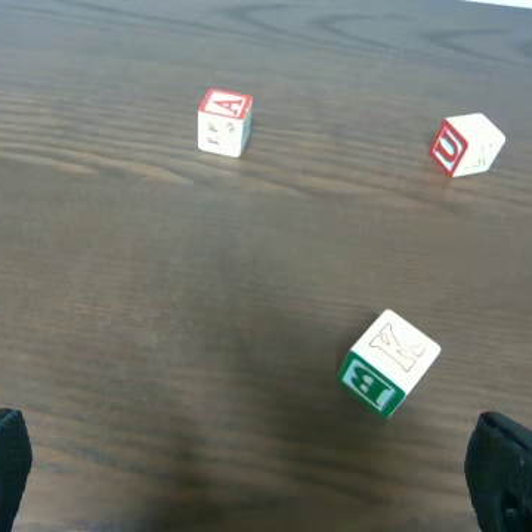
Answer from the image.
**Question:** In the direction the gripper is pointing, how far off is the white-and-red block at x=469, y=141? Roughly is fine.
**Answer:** About 24 cm

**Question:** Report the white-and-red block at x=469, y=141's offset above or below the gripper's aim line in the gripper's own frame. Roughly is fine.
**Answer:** Up 1 cm

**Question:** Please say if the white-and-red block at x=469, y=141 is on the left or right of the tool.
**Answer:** Right

